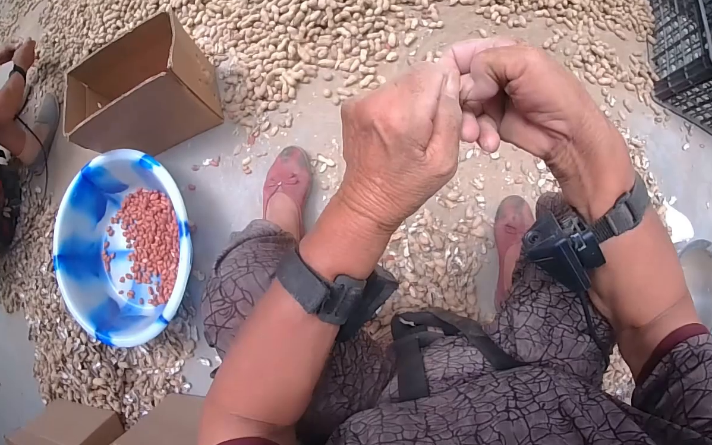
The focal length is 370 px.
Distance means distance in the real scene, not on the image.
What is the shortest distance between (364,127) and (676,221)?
2.767 feet

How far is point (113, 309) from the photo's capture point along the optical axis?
0.659 metres

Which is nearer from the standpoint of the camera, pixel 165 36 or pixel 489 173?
pixel 165 36

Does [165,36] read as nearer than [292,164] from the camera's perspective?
Yes

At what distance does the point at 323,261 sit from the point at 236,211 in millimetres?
529

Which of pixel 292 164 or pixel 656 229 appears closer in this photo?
pixel 656 229

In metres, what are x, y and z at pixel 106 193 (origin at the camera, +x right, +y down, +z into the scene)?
(-0.545, -0.054, 0.654)

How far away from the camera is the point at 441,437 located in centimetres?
23.2

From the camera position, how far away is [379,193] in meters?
0.220

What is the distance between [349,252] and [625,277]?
209 millimetres

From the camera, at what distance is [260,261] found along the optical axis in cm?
31.0

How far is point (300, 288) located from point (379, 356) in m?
0.208

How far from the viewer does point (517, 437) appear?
0.212 meters

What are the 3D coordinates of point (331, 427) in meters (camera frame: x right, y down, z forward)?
(-0.032, 0.198, 0.316)

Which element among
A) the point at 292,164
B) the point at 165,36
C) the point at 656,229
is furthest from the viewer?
the point at 292,164

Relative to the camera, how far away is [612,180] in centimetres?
19.8

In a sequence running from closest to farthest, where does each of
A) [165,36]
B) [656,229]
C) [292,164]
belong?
[656,229] < [165,36] < [292,164]

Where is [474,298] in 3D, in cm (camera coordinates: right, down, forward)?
(22.3, 14.7, 66.3)

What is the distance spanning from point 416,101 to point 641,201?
0.175 meters

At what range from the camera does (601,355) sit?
0.303 m

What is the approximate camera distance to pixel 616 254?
218mm

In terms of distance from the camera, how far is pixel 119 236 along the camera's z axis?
681 mm

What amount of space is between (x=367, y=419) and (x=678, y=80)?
92.6 cm
